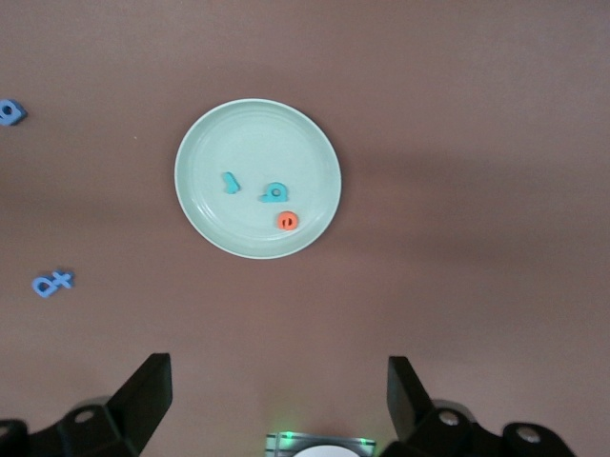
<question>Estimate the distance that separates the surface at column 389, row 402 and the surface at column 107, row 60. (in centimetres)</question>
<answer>Approx. 45.6 cm</answer>
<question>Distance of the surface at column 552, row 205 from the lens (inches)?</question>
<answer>Approx. 18.8 in</answer>
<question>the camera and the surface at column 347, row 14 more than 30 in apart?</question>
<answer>Nope</answer>
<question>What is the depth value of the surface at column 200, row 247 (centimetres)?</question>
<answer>Approx. 50.5 cm</answer>
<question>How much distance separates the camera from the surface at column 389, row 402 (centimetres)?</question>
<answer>Approx. 14.3 cm</answer>
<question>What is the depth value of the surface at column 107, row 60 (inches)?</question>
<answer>Approx. 16.3 in</answer>
